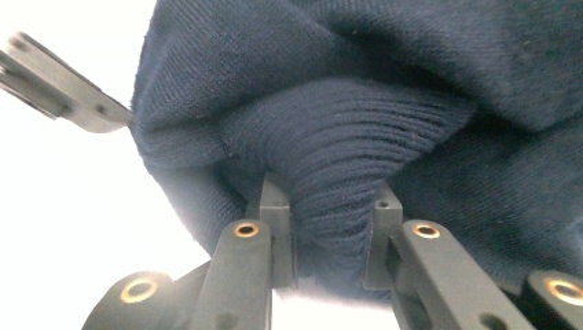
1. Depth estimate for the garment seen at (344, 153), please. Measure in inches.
3.1 in
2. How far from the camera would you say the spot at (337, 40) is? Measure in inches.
3.1 in
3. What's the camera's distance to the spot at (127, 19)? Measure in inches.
7.9 in
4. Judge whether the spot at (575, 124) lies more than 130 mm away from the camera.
no
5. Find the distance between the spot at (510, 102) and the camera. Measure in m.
0.082 m
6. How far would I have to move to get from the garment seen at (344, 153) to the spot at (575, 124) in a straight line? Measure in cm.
7.3 cm
